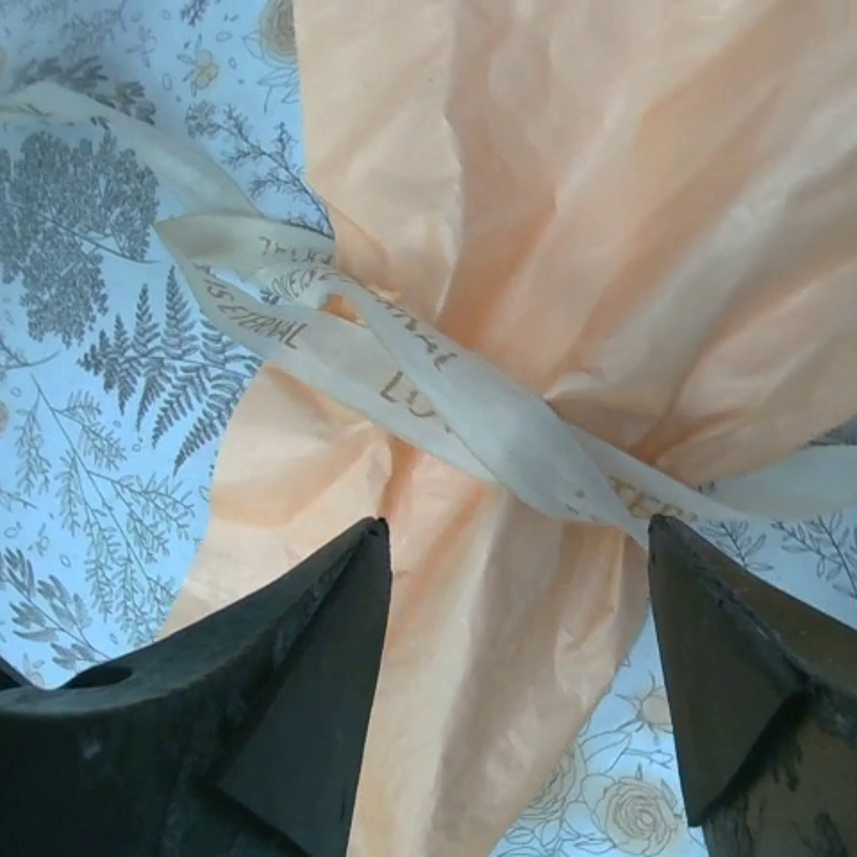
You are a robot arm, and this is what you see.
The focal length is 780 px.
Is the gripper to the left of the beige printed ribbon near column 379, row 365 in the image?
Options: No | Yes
No
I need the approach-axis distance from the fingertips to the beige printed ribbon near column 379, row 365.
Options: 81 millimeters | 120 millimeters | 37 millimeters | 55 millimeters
81 millimeters
